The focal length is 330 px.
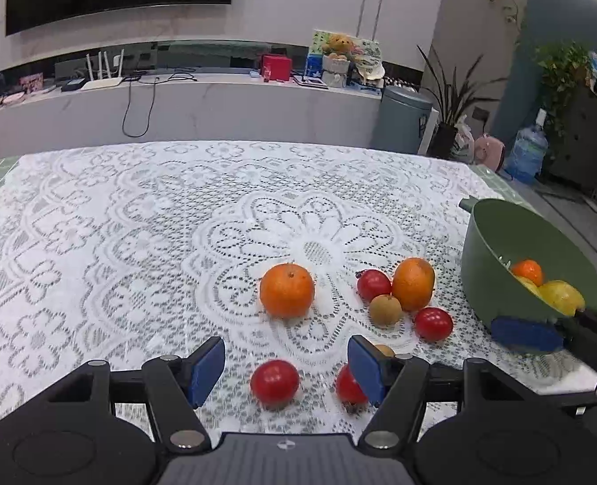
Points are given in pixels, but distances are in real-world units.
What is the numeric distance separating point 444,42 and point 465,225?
1.857 m

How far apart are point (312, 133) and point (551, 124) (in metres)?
1.955

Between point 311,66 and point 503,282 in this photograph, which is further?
point 311,66

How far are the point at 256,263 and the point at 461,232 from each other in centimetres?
29.8

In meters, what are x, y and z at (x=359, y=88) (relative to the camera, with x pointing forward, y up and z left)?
(1.661, 0.849, -0.339)

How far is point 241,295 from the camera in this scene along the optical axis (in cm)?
27.8

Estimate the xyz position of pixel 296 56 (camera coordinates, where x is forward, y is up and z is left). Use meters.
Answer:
(1.631, 1.034, 0.001)

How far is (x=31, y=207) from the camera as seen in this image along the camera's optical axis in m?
0.329

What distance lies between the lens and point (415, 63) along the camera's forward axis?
1.750 metres

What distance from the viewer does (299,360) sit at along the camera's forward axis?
23.6 cm

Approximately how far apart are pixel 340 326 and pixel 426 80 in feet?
6.731

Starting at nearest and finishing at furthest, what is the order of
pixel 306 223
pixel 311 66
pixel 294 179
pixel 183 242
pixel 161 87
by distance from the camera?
pixel 183 242
pixel 306 223
pixel 294 179
pixel 161 87
pixel 311 66

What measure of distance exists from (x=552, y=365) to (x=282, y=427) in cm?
29.3

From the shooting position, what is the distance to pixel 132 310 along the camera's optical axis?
0.801 ft

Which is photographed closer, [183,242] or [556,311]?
[556,311]

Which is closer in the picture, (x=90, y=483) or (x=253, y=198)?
(x=90, y=483)

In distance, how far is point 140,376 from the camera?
88mm

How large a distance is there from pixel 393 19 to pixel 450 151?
90.9cm

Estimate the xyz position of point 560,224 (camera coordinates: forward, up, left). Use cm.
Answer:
(166.0, 15.2, -171.1)

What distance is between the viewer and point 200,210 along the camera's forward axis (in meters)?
0.370

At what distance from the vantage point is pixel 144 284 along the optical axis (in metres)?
0.268

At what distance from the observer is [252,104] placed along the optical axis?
1.468m

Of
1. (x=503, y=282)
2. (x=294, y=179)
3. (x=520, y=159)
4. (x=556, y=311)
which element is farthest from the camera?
(x=520, y=159)
